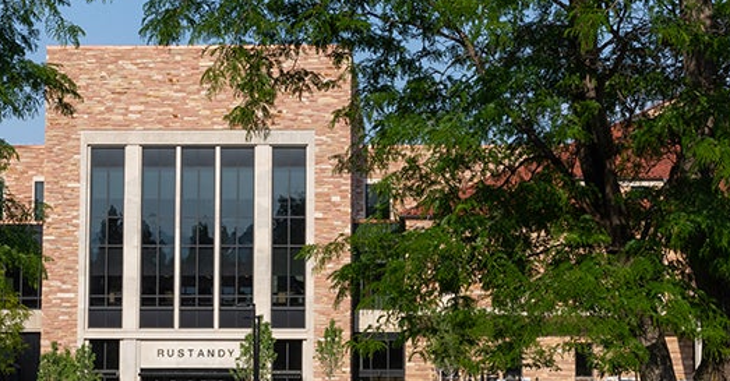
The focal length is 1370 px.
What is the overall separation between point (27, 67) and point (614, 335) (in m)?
8.34

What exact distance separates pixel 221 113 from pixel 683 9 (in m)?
43.0

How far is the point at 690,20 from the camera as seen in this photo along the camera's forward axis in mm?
15133

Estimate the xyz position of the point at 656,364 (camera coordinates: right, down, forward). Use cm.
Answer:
(350, 210, 1631)

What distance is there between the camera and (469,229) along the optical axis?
15551mm

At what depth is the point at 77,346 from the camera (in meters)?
57.2

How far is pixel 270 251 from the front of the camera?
189 feet

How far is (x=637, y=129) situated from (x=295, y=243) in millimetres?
42968

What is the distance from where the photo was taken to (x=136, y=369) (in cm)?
5730

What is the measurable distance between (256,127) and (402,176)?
259 cm

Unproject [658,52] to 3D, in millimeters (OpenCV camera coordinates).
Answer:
(3592, -1695, 16710)

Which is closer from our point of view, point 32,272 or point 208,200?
point 32,272

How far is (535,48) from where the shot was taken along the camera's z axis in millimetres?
16511

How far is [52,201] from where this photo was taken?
195 ft

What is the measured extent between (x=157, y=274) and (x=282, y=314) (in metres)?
5.58

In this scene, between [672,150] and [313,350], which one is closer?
[672,150]

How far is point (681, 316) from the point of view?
1433 centimetres

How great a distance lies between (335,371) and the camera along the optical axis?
56124 mm

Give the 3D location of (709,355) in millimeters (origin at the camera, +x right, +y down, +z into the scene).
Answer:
(4105, 1961, 16145)

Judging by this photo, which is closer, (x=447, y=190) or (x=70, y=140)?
(x=447, y=190)

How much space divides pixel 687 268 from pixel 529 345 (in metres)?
3.92
